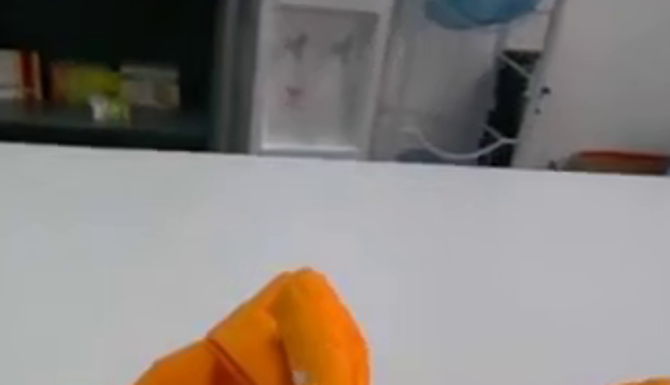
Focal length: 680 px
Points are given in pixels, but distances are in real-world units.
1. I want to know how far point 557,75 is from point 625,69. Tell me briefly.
Estimated: 0.23 m.
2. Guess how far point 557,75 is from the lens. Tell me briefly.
The depth is 2.13 m.
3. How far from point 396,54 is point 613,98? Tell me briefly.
I get 0.76 m.
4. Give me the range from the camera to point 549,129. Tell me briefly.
Maybe 2.21 m.
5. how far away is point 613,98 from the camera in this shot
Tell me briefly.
That's 2.22 m.
